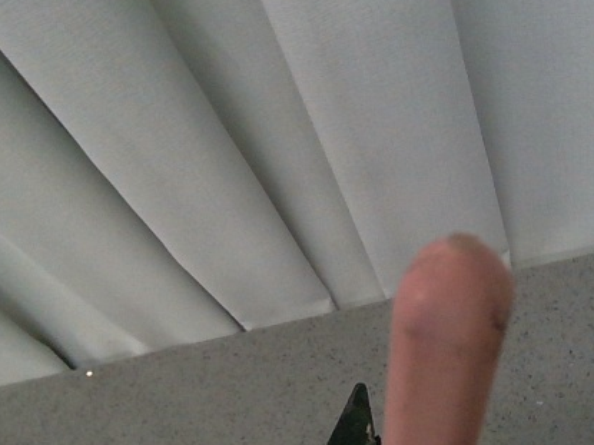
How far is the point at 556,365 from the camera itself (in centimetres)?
35.6

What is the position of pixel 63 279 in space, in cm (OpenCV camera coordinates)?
(-17.5, 4.3, 43.0)

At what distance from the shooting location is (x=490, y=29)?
0.311 m

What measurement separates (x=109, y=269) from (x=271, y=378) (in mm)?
146

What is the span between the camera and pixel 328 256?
0.432 m

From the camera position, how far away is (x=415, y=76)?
294 mm

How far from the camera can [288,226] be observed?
1.365ft

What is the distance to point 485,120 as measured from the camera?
35.0 cm

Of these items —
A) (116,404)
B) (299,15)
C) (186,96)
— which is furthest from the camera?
(116,404)

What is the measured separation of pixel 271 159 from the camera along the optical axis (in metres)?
0.372

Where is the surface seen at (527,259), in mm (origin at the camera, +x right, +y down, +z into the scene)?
(176, 28, 427)

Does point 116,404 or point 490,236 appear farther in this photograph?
point 116,404

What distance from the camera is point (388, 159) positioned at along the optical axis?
33.0 cm

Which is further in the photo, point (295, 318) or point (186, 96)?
point (295, 318)

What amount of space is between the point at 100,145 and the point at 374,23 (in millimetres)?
157

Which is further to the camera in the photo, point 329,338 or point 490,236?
point 329,338

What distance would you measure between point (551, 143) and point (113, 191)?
0.277 meters

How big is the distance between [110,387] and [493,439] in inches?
12.84

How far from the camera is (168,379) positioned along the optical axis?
0.477m

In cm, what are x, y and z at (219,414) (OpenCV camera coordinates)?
(-6.0, 14.9, 43.3)

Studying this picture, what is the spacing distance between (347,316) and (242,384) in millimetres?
98

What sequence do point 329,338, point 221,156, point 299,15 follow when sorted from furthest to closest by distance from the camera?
point 329,338, point 221,156, point 299,15

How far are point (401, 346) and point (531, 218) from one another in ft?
1.281
